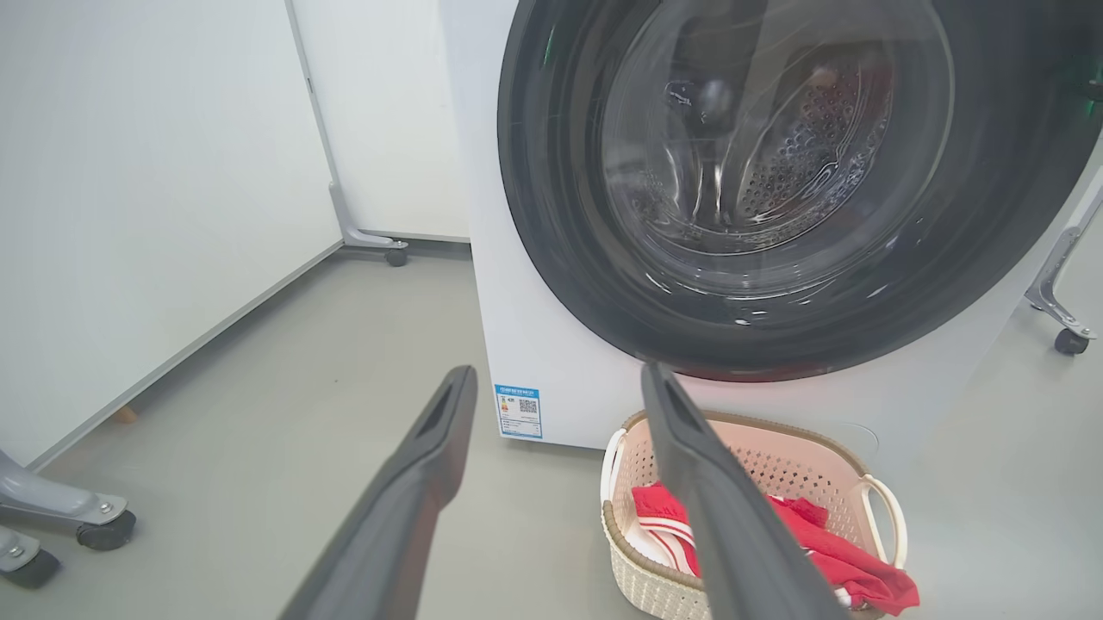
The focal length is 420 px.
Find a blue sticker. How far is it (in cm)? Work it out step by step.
Location: (514, 399)
Edges: (497, 413), (539, 410)
Apparent size = √((539 − 497)² + (413 − 410)²) = 42 px
True size ≈ 6.3 cm
Distance from the camera = focal length × true size ÷ apparent size = 420 × 6.3 ÷ 42 = 63.0 cm
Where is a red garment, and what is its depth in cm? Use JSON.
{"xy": [879, 584], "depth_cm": 32.0}
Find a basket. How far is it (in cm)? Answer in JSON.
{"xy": [798, 466], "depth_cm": 49.8}
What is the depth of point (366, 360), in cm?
83.4
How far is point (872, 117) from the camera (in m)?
0.352
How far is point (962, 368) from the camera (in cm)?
43.5
